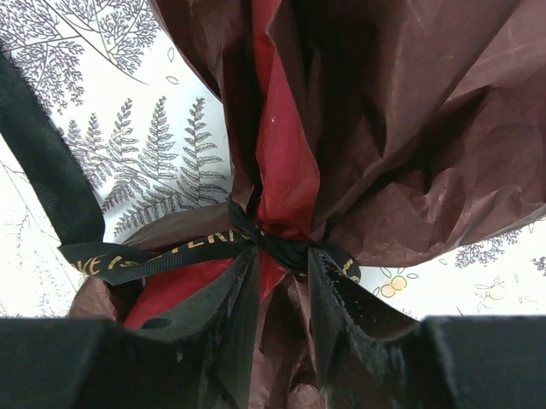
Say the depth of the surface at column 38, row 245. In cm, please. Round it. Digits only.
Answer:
22
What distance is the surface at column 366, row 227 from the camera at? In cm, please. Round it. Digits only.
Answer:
15
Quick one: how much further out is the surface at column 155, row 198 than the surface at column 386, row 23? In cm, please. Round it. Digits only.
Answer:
10
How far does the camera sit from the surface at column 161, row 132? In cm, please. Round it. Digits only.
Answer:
20
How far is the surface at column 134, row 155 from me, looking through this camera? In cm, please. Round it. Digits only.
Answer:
20
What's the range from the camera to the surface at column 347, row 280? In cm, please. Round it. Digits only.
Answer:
10
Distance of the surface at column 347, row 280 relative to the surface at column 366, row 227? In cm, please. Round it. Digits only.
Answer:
5
